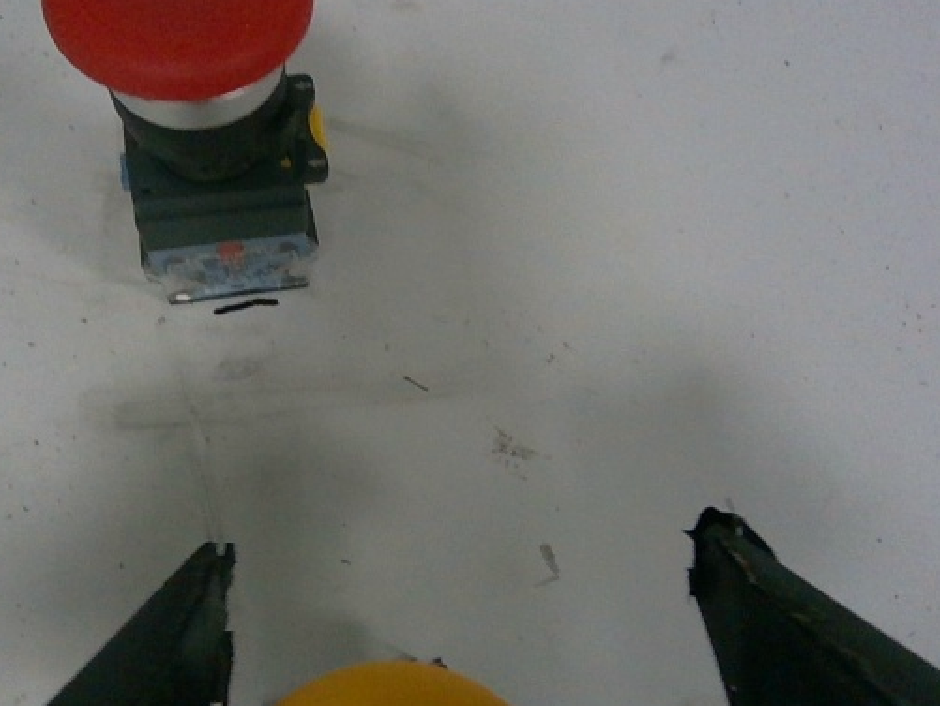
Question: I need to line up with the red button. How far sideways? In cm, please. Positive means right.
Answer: -3.7

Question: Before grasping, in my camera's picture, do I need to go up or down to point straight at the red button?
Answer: up

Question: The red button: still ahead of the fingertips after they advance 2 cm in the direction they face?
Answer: Yep

